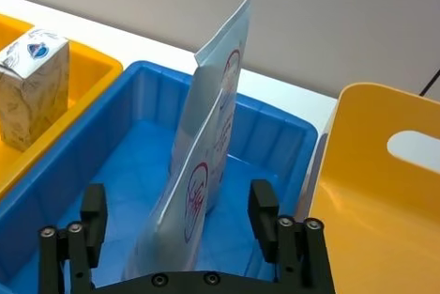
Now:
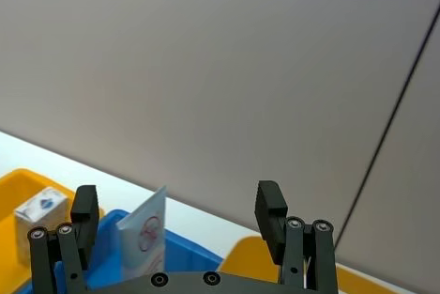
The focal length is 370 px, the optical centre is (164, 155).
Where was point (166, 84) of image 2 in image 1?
out of view
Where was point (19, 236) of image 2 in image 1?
[0, 105]
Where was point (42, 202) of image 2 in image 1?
[31, 48]
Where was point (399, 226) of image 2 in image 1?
out of view
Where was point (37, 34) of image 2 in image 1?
out of view
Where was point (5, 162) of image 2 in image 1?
out of view
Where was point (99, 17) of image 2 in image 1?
out of view
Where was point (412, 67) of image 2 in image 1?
out of view
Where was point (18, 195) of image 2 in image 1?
out of view
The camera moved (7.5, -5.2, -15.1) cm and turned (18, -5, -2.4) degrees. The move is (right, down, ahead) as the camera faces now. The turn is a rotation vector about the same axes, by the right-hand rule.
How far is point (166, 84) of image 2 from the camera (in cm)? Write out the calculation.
In image 1: out of view, so can't triangulate
Depth by eye ≈ 51.6 cm
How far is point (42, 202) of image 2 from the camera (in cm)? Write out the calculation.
In image 1: (31, 48)
Lens distortion: small
Without the rotation = (31, 48) rotated by (-18, 5, 2.4) degrees = (73, 164)
Shift in y = 164 - 202 = -38 px
Pixels from centre = 164 - 155 = 9 px
Depth = (focal length · move down - pixels from centre · move ahead) / shift = (370 · (-5.2) - 9 · (-15.1)) / (-38) = (-1924 - (-135.9)) / (-38) = -1788.1 / (-38) = 47.1 cm
